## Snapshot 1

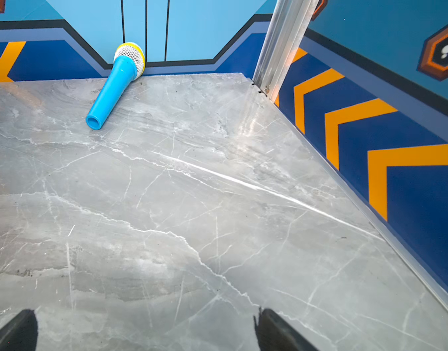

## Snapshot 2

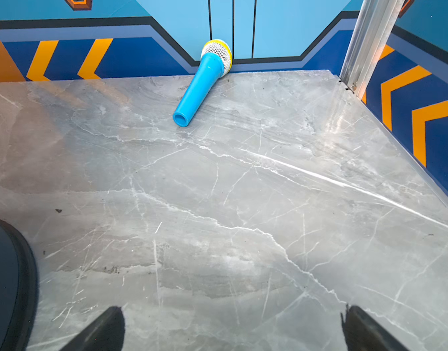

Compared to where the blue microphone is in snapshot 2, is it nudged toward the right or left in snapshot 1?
left

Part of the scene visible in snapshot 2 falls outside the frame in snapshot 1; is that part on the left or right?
left

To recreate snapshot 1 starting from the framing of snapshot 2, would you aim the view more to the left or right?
right

